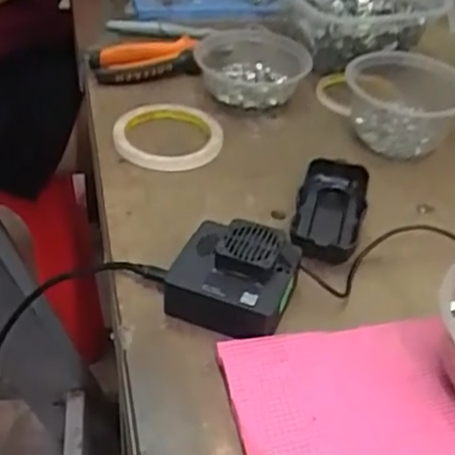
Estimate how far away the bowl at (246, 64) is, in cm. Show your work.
Edge pixels: (194, 59), (312, 65)
Real span: about 12.3 cm
Span in pixels = sqrt((312 - 194)^2 + (65 - 59)^2) = 118 px
Focal length: about 680 px
Depth = focal length * real span / span in pixels = 680 * 12.3 / 118 = 70.9 cm
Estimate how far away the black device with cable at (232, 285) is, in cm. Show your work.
Edge pixels: (165, 278), (297, 278)
Real span: about 9.0 cm
Span in pixels = 297 - 165 = 132 px
Depth = focal length * real span / span in pixels = 680 * 9.0 / 132 = 46.4 cm
